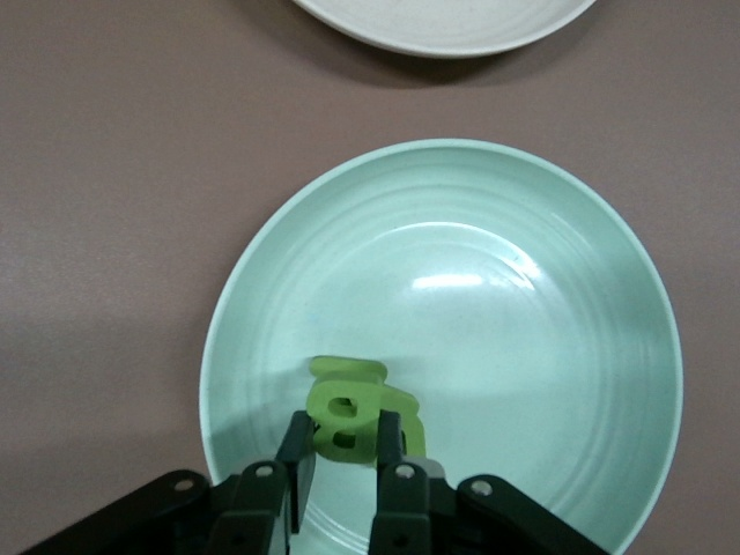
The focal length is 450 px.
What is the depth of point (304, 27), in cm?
19.8
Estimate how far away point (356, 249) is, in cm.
19.1
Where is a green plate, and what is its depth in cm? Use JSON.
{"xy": [458, 263], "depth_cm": 20.1}
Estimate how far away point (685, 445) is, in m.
0.22
